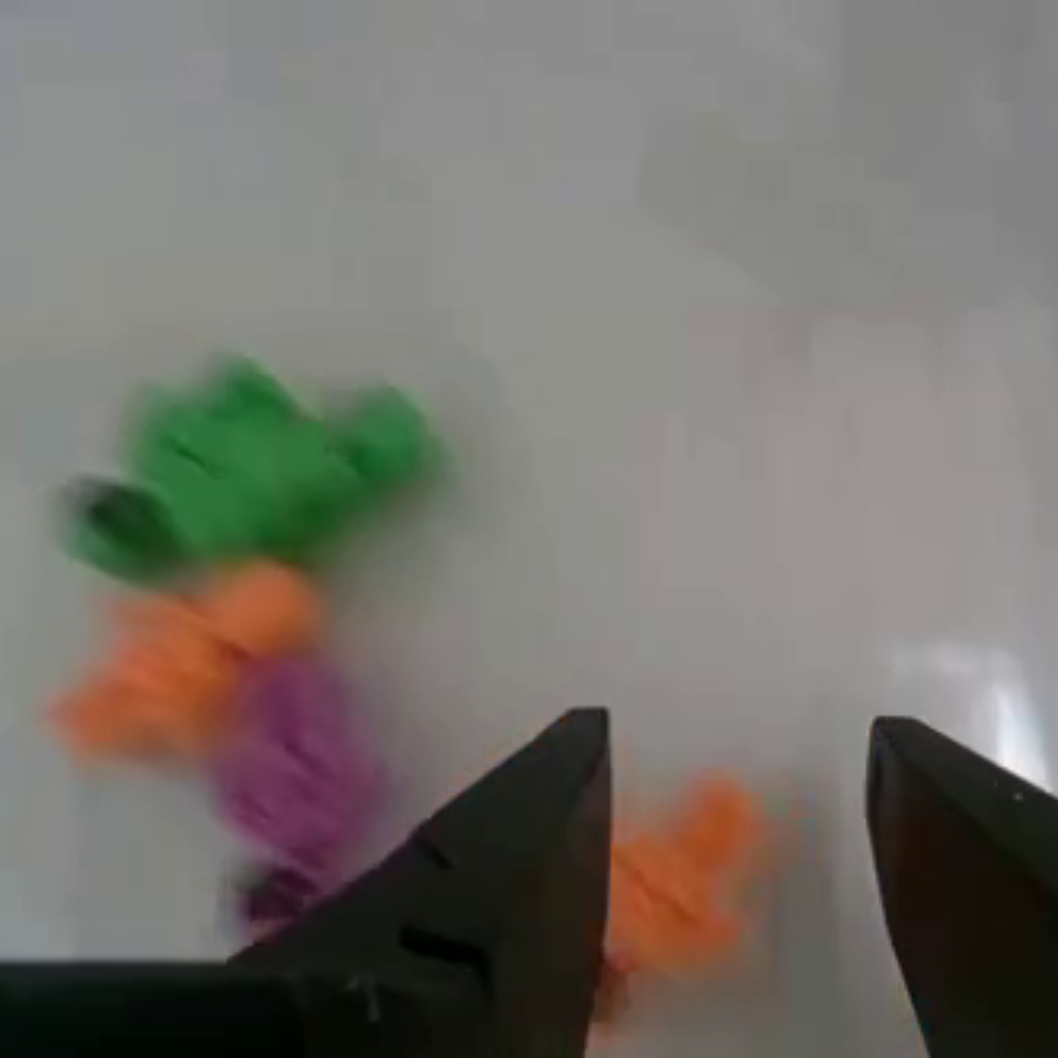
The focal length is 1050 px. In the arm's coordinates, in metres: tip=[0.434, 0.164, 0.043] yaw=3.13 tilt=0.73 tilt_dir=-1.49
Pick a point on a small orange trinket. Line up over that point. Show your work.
Small orange trinket: pixel (669, 871)
Going straight down, the gripper lands at: (736, 807)
Error right in the picture ≈ -0.009 m
Error up in the picture ≈ -0.008 m
Picture right, in the arm's axes = (cos(yaw), sin(yaw)) = (cos(3.13), sin(3.13)) = (-1.000, 0.012)
Picture up, in the arm's axes = (-sin(yaw), cos(yaw)) = (-0.012, -1.000)
Move = error right * picture right + error up * picture up = -0.009 * (-1.000, 0.012) + (-0.008) * (-0.012, -1.000) = (0.009, 0.008) m
Target = tip + move = (0.434, 0.164) + (0.009, 0.008) = (0.443, 0.172) m
Distance to move = sqrt(0.009^2 + 0.008^2) = 0.012 m
Lined up before the move (within 0.02 m)? 0.012 < 0.02, so yes
